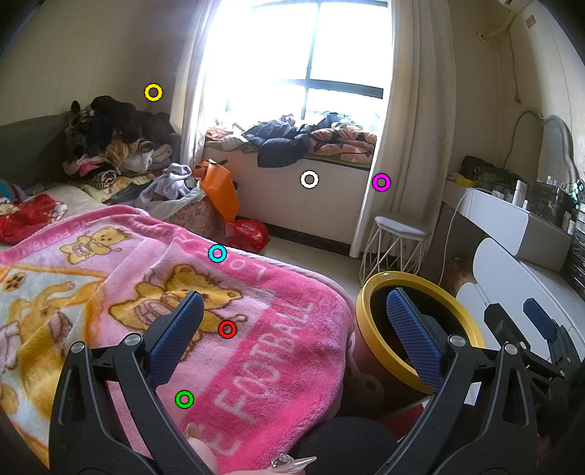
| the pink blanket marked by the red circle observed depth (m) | 0.3 |
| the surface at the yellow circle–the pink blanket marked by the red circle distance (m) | 2.7 |
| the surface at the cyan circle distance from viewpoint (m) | 0.5 |
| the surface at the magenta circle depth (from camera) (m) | 1.2 |
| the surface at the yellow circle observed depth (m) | 1.8 |
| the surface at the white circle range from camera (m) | 1.6 |
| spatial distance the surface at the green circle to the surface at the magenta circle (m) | 1.3 |
